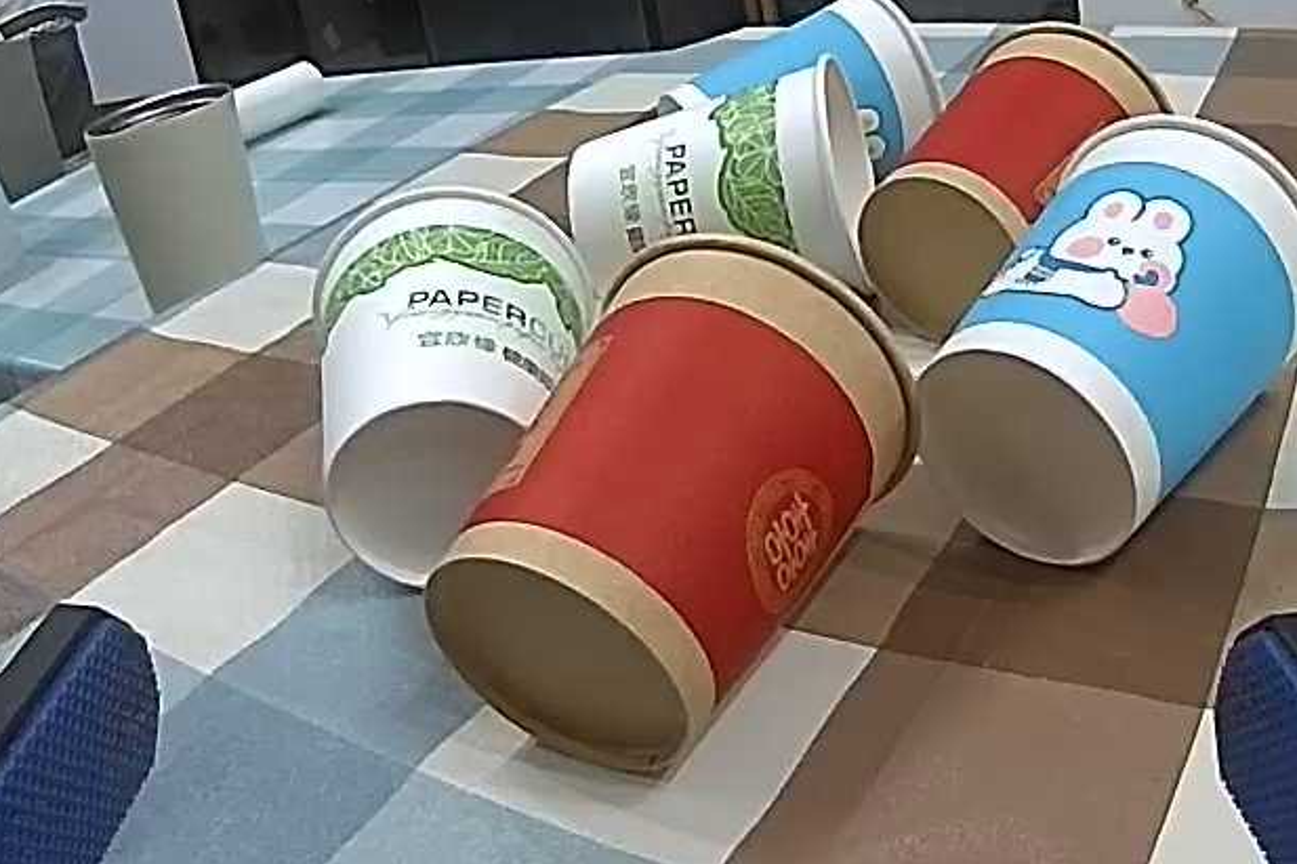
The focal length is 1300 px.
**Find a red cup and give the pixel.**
(x=692, y=480)

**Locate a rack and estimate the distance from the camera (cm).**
This photo doesn't show any rack.

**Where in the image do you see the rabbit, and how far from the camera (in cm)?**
(x=1134, y=333), 24.4 cm

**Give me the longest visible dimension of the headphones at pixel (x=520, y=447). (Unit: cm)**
I don't see the headphones anywhere in the frame.

